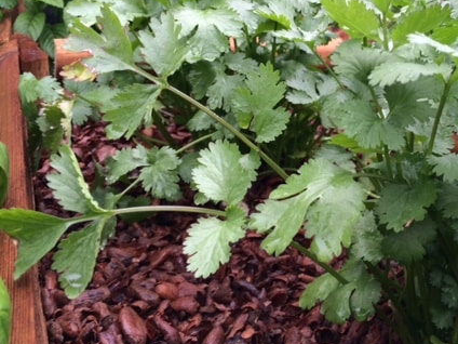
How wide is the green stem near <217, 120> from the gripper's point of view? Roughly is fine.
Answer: Approximately 3 mm
